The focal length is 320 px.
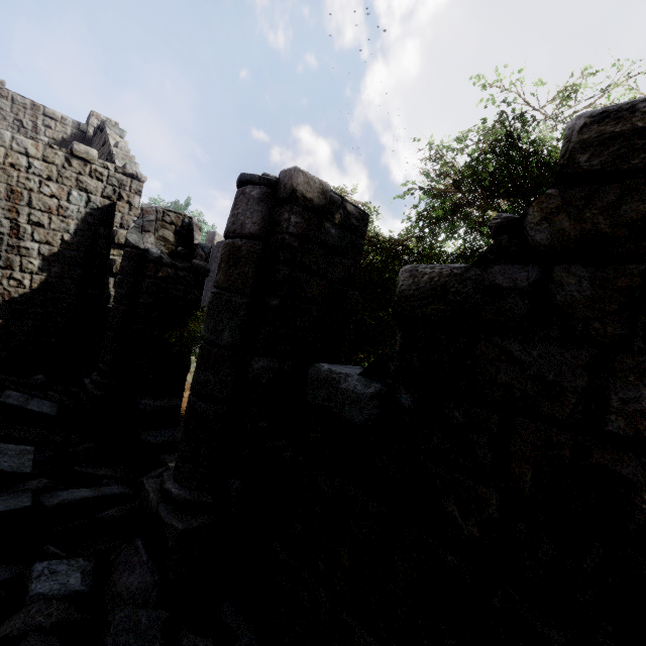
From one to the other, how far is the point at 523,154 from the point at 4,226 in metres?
12.6

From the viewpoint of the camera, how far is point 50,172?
31.8 feet

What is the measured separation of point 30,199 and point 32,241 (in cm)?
122

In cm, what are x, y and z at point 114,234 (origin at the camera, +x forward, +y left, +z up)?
(1013, 654, 277)

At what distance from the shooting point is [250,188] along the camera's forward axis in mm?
3586

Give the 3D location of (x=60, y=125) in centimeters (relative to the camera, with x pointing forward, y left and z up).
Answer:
(1658, 1350, 1013)

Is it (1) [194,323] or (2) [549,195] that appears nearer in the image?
(2) [549,195]

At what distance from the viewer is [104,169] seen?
34.6 ft

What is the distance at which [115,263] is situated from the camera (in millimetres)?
9828

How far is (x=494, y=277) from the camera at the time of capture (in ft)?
7.02

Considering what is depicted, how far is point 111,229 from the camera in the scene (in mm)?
10508

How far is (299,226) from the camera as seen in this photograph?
351 cm

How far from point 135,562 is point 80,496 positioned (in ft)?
4.06

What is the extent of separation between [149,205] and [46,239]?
4.90m

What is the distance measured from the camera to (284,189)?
3.48 m

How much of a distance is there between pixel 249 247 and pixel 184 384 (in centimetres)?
529

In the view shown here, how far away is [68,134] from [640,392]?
77.4ft

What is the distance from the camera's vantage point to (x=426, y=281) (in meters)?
2.45

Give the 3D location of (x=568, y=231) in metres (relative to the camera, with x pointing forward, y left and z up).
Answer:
(1.89, -1.44, 0.53)
